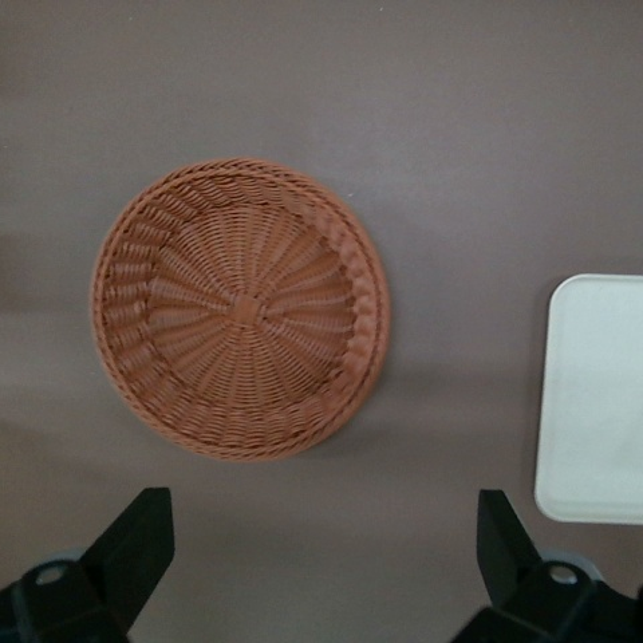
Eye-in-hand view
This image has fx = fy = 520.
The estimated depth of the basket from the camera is 53.6 centimetres.
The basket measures 28.8 centimetres across.
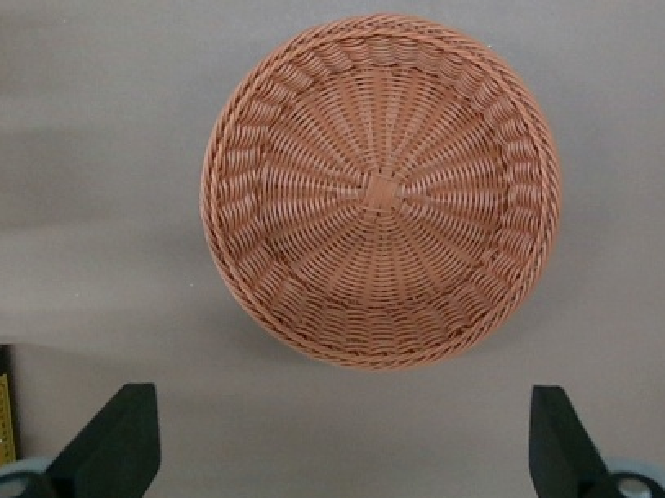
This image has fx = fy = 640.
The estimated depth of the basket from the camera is 55.6 centimetres.
